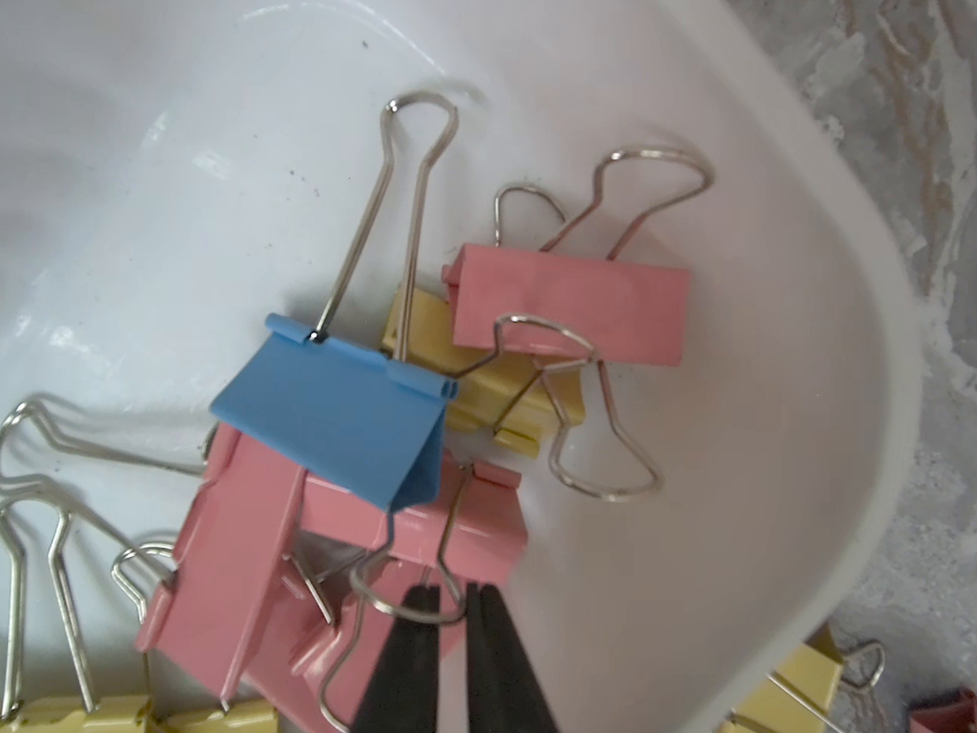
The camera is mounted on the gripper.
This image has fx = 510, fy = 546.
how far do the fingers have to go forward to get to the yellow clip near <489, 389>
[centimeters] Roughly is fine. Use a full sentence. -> The fingertips would come level with the yellow clip near <489, 389> after a forward move of 3 cm.
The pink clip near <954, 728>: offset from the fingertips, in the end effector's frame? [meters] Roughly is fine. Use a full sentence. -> Using the gripper's own axes, the move from the fingertips to the pink clip near <954, 728> is 0.18 m to the right, 0.12 m down and 0.04 m forward.
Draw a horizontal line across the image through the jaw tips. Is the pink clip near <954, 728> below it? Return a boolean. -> True.
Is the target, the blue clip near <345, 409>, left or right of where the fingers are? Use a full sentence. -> With respect to the fingers, the blue clip near <345, 409> is located on the left.
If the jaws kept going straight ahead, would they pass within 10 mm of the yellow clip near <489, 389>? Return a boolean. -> False
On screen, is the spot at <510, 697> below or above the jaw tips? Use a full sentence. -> In the photo, the spot at <510, 697> is below the jaw tips.
